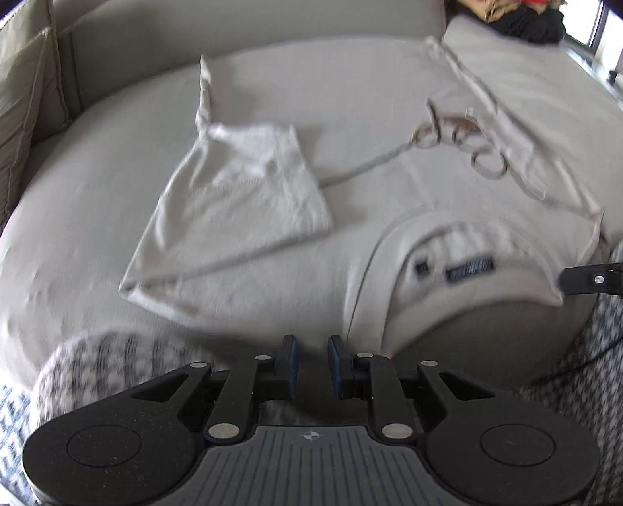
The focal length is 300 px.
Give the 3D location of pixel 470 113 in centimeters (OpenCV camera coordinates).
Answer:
(18.8, -17.1, 28.9)

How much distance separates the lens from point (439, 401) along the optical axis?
67 mm

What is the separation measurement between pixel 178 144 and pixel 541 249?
35.8 centimetres

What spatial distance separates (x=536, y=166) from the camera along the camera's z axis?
23.1cm

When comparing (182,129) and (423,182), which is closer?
(423,182)

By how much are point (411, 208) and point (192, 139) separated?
240mm

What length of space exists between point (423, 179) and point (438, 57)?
36.7 cm

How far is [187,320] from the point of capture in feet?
0.529

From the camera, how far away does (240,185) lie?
232mm

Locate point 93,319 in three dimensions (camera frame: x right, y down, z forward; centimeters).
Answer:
(-16.8, 4.8, 17.8)

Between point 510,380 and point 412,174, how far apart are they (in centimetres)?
17.1

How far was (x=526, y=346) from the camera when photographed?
0.478ft

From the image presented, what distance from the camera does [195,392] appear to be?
0.073m

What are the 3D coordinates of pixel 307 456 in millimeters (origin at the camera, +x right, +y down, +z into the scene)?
(-1, 41, 50)

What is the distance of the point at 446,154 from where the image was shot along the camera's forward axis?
0.796 ft

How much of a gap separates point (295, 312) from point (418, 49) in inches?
20.53

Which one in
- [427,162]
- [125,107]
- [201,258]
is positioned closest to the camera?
[201,258]

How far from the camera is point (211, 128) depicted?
0.294 metres

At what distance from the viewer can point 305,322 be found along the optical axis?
0.157 metres

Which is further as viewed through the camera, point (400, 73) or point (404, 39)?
point (404, 39)

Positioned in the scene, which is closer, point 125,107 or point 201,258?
point 201,258

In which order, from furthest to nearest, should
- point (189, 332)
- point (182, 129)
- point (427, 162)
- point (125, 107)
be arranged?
point (125, 107) → point (182, 129) → point (427, 162) → point (189, 332)

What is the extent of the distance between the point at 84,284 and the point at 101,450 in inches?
8.55
